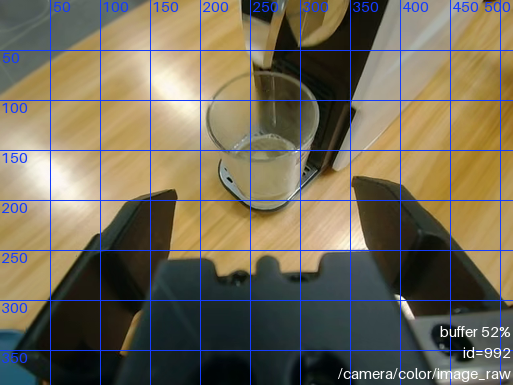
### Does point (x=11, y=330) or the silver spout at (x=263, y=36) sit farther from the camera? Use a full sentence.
Comparing how far point (x=11, y=330) and the silver spout at (x=263, y=36) are from the camera, the farther is point (x=11, y=330).

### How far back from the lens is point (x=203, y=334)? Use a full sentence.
Relative to the camera, point (x=203, y=334) sits at a depth of 4.5 cm.

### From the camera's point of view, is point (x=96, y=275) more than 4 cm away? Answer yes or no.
yes

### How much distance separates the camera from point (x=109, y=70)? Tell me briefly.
The distance between the lens and point (x=109, y=70) is 32.5 cm.

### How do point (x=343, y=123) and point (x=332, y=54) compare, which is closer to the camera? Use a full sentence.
Out of point (x=343, y=123) and point (x=332, y=54), closest to the camera is point (x=332, y=54).

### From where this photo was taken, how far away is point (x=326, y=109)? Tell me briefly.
Point (x=326, y=109) has a depth from the camera of 16.3 cm.

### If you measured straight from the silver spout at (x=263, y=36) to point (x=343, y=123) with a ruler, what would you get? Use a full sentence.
From the silver spout at (x=263, y=36) to point (x=343, y=123) it is 8.8 cm.

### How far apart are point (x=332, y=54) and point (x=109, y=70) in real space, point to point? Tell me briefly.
Point (x=332, y=54) and point (x=109, y=70) are 33.4 cm apart.

